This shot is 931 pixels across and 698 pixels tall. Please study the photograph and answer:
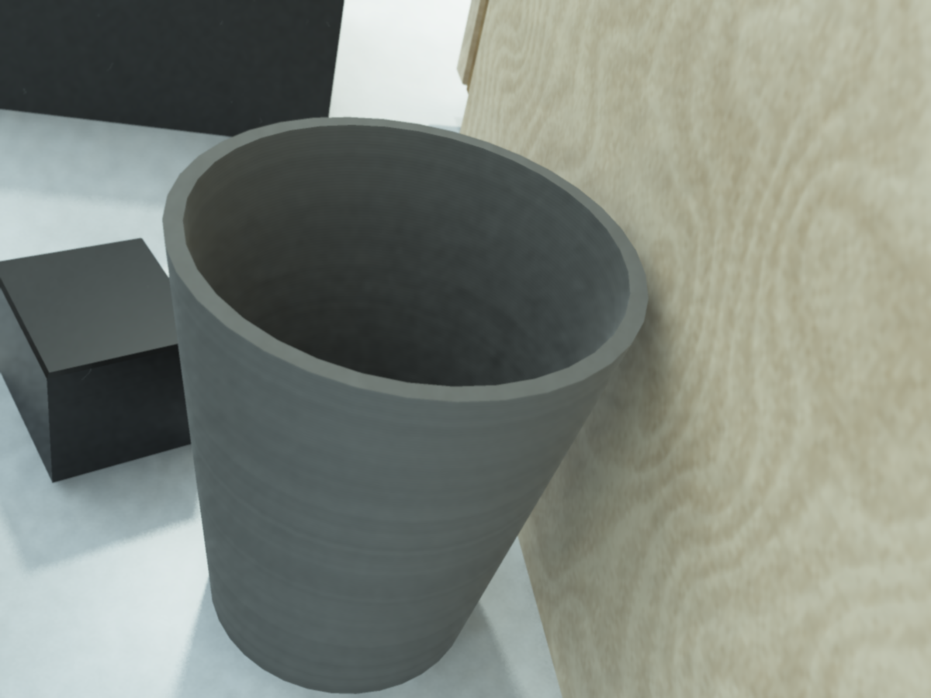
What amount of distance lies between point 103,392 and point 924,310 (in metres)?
0.161

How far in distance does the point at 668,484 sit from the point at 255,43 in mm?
223

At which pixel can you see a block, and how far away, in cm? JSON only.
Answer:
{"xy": [92, 356], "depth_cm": 21.2}

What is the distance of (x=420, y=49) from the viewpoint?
43.8cm

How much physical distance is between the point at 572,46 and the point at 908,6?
0.108 m

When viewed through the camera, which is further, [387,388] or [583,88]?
[583,88]

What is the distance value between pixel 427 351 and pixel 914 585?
122mm

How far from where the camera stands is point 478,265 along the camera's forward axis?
206mm

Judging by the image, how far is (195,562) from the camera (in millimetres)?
217

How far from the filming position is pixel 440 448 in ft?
0.481

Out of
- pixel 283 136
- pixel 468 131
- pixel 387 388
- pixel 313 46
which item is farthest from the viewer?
pixel 313 46

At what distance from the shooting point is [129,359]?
0.215 metres

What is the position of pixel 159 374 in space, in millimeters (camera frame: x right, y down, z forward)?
(-64, 5, 222)

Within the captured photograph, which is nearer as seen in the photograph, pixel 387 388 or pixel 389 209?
pixel 387 388

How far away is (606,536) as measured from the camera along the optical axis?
193mm

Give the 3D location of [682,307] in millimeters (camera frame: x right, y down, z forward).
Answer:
(34, -7, 167)

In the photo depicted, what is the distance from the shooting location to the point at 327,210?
0.199 meters

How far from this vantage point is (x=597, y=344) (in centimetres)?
17.7
